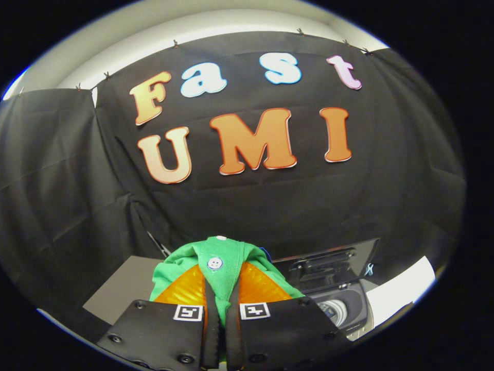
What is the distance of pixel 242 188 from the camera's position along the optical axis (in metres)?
0.886

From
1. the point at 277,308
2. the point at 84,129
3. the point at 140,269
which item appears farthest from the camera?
the point at 84,129

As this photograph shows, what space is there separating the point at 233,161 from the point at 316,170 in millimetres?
439

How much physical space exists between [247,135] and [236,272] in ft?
2.540

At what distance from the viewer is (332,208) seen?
0.906m

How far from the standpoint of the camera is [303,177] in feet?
2.813

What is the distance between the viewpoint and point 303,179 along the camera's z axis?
2.825 feet

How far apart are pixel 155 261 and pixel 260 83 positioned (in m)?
0.997

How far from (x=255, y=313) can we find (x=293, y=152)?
2.739 feet

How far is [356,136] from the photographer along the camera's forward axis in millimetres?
770

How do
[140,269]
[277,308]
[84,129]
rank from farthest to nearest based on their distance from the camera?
[84,129]
[140,269]
[277,308]

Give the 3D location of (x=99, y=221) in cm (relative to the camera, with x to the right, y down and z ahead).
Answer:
(-88.3, 24.7, 70.4)

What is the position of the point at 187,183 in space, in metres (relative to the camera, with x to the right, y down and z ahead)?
(-0.331, -0.013, 0.894)

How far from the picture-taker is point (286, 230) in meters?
0.957

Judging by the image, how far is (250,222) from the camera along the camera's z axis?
3.119 feet

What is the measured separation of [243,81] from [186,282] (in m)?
0.926

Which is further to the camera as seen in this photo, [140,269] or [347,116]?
[347,116]

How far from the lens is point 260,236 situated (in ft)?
3.218

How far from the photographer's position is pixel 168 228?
107.3 centimetres

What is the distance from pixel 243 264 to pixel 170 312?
0.079 m

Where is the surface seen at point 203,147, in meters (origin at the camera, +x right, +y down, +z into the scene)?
(-0.220, -0.222, 0.823)

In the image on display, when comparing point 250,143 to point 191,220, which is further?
point 191,220

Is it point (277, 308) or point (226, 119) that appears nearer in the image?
point (277, 308)
